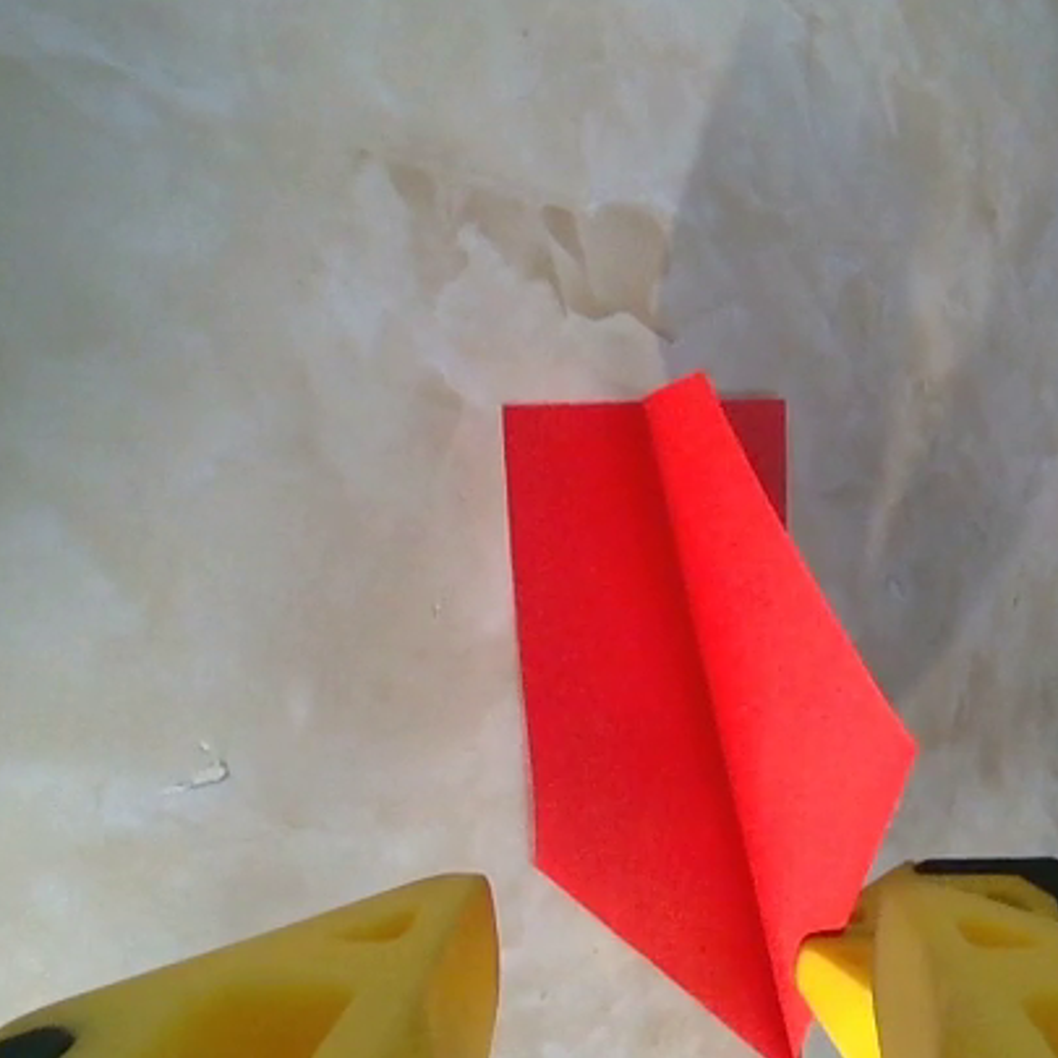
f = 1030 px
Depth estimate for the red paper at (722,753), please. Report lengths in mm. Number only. 246
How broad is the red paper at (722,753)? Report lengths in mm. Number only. 74
